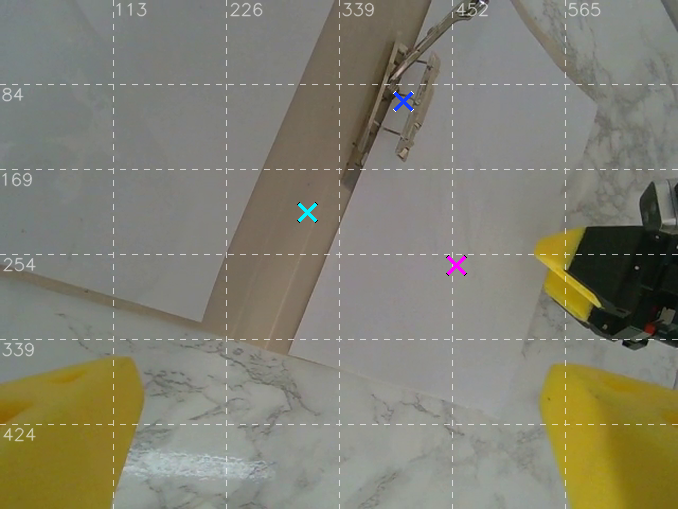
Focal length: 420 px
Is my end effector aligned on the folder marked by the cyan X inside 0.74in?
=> no
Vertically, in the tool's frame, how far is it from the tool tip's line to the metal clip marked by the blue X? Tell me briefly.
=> Nudge it 1.0in up.
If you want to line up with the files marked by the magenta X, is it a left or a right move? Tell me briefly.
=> Looks like right.
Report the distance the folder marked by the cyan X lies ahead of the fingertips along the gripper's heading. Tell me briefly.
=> Around 5.9in to go.
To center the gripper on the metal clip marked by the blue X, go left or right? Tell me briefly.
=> Right!
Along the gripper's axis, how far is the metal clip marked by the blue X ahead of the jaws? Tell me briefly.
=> Around 8.3in to go.
